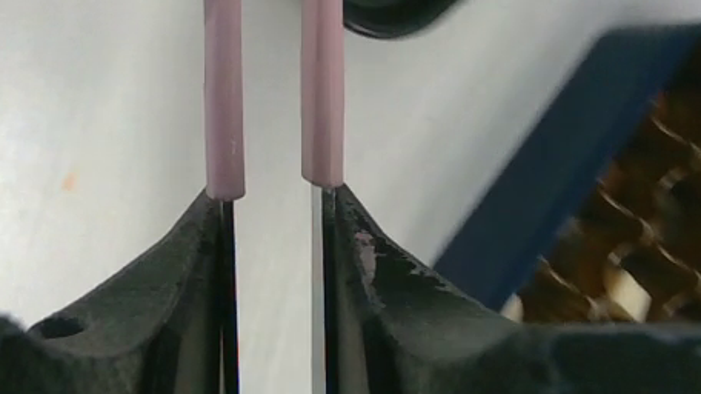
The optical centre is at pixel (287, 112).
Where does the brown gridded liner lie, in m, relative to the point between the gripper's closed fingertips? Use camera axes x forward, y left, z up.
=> (0.176, -0.192, -0.037)
